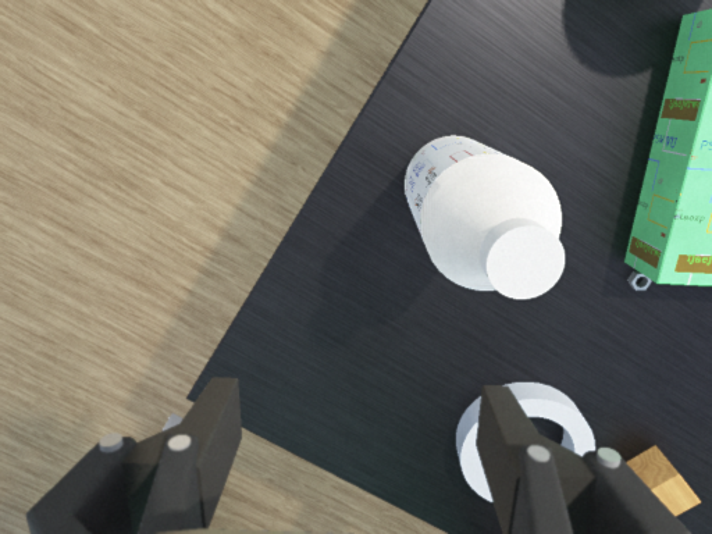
Who's closer to the camera, the nut @ (641, 284) or the point at (79, 127)?
=> The nut @ (641, 284) sits closer.
Tell me the distance from the viewpoint to the cube @ (664, 480). I need it in mm.
=> It's roughly 405 mm from the lens.
From this vantage point, how far off is the bottle @ (484, 216) in mm?
=> The camera is 216 mm from the bottle @ (484, 216).
What is the true 3D distance from the point at (257, 440) to the cube @ (664, 480) in mm?
=> Around 1250 mm.
